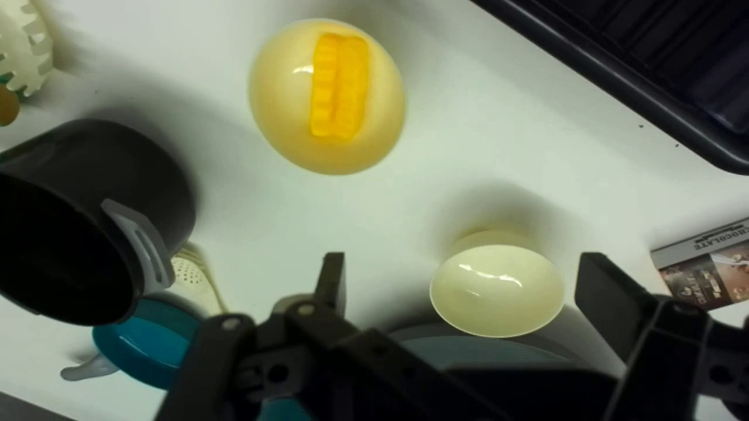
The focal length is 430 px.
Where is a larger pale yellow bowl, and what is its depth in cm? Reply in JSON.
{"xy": [274, 111], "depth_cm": 23.5}
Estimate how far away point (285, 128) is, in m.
0.239
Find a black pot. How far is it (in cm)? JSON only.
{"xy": [117, 170], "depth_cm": 24.9}
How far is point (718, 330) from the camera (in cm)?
11.3
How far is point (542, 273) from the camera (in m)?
0.272
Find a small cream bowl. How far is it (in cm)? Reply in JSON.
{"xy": [498, 289], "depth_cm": 30.2}
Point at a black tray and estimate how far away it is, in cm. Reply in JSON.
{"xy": [632, 76], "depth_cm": 19.0}
